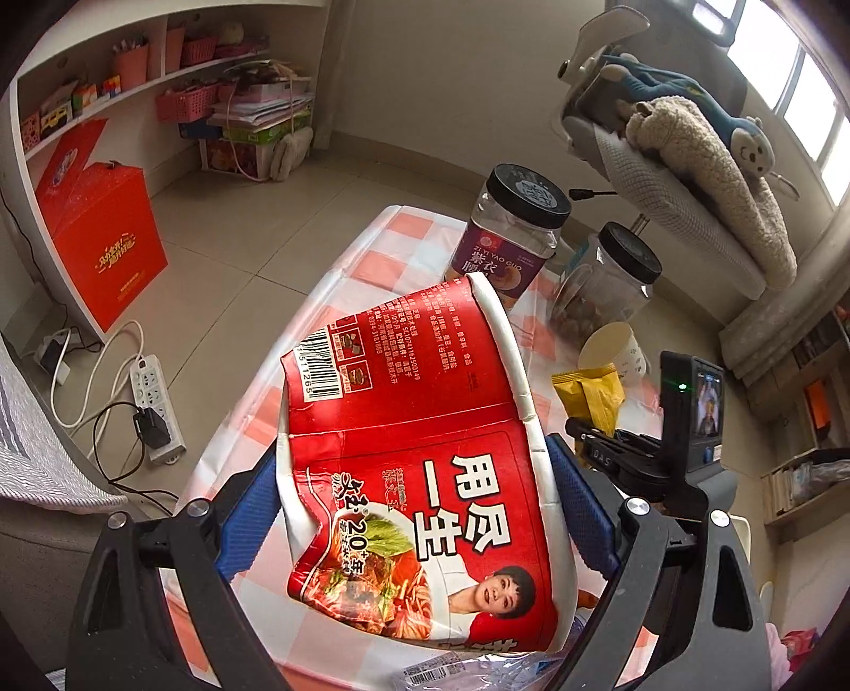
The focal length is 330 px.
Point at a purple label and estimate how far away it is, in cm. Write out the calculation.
Location: (509, 264)
Edges: (458, 244), (531, 281)
Size in pixels = sqrt((531 - 458)^2 + (281 - 244)^2) = 82 px
Actual size ≈ 9.0 cm
Distance from the camera = focal length * actual size / size in pixels = 330 * 9.0 / 82 = 36.2 cm
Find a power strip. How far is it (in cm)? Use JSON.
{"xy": [149, 385], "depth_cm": 45.2}
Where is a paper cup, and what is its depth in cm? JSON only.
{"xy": [612, 344], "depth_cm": 34.6}
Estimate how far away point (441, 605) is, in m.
0.07
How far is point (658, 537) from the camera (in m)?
0.05
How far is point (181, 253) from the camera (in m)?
0.67
